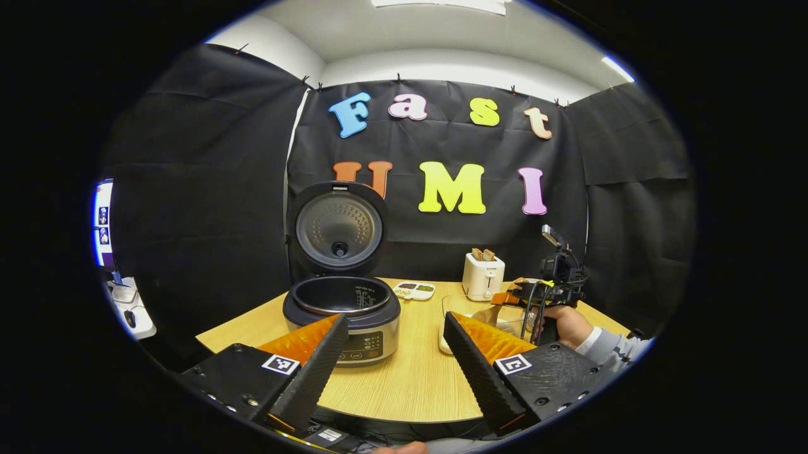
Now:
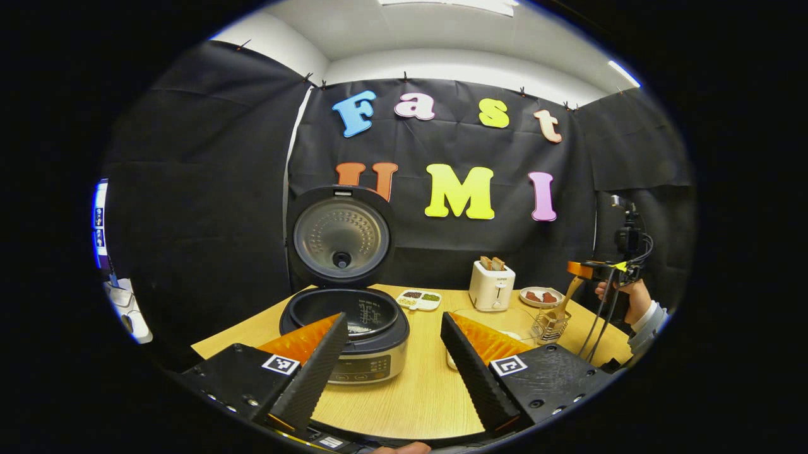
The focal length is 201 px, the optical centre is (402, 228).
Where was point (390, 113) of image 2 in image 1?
[384, 113]
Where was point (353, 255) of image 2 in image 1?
[350, 244]
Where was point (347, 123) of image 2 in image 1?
[343, 124]
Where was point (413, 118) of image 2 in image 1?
[406, 119]
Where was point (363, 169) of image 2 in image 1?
[359, 168]
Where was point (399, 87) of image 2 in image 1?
[393, 89]
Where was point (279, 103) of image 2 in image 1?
[277, 106]
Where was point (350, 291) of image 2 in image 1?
[347, 278]
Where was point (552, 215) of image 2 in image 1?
[542, 209]
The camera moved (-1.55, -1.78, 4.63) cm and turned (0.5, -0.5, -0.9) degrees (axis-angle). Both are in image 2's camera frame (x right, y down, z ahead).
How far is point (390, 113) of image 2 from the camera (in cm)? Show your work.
In image 1: (384, 113)
Lens distortion: too large to triangulate
Depth ≈ 91.8 cm
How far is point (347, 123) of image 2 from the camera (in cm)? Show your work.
In image 1: (343, 124)
Lens distortion: too large to triangulate
Depth ≈ 92.9 cm
